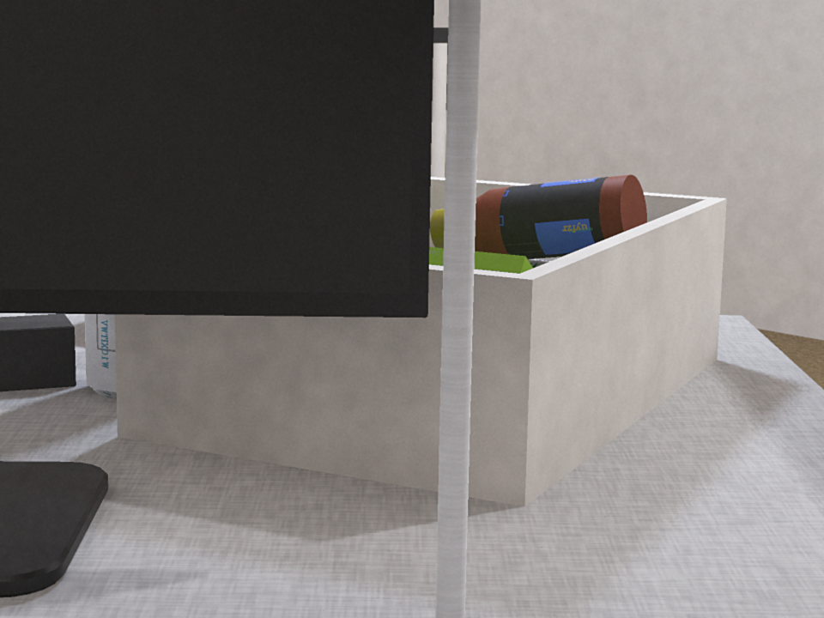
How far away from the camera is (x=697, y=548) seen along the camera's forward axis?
73.3 centimetres

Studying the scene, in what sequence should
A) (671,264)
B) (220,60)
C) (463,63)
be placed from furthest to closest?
(671,264) → (220,60) → (463,63)

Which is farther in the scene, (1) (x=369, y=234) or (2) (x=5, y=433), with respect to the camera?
(2) (x=5, y=433)

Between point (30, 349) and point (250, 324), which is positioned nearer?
point (250, 324)

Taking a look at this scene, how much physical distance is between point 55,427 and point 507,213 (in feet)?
1.104

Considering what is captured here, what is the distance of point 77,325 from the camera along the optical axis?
1.200 meters

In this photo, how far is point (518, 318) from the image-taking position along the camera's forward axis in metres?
0.772

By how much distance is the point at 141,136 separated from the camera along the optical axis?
2.289 ft

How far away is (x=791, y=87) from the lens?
4159 millimetres

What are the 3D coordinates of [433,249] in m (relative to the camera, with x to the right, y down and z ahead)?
(0.013, -0.036, 0.929)

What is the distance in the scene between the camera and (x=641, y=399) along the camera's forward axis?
0.959 meters

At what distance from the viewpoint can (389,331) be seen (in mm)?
807

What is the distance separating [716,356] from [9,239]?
58.8 cm

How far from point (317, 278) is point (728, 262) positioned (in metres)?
3.781

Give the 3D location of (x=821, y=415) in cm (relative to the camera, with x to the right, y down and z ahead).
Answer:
(26.3, 6.9, 97.5)

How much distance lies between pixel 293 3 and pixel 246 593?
10.43 inches

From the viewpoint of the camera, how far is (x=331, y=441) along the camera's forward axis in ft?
2.738

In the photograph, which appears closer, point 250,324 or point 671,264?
point 250,324

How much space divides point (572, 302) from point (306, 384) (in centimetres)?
15.2

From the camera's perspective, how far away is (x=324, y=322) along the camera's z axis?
82.3cm

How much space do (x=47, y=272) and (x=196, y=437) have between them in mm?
195

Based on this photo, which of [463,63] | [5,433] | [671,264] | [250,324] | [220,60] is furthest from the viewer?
[671,264]

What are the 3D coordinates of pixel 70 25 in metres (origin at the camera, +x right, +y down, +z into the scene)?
(-0.154, -0.128, 0.687)
